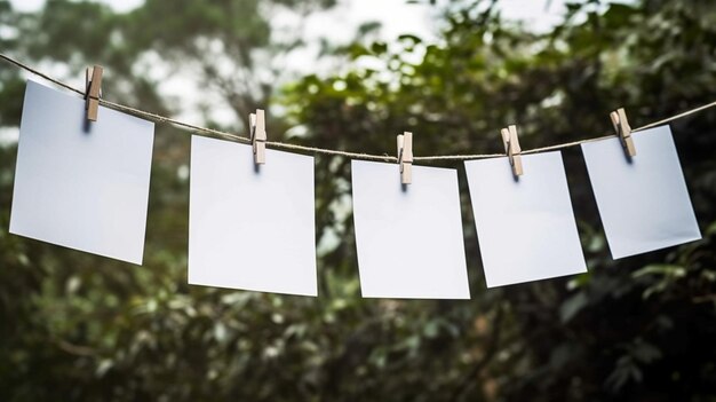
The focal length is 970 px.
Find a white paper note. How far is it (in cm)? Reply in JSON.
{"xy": [81, 175], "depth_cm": 106.0}
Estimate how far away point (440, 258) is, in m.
1.203
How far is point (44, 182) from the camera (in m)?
1.032
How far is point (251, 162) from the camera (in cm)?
115.3
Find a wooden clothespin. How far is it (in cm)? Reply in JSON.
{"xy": [93, 92], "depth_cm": 107.8}
